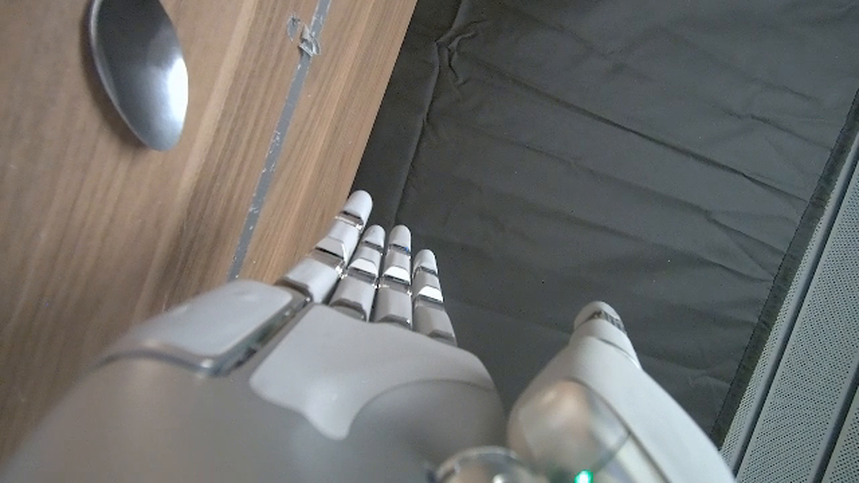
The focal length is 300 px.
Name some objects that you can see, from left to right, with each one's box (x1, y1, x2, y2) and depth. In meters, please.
- silver metal spoon: [89, 0, 188, 150], 0.131 m
- dark grey fabric sheet: [354, 0, 859, 431], 0.556 m

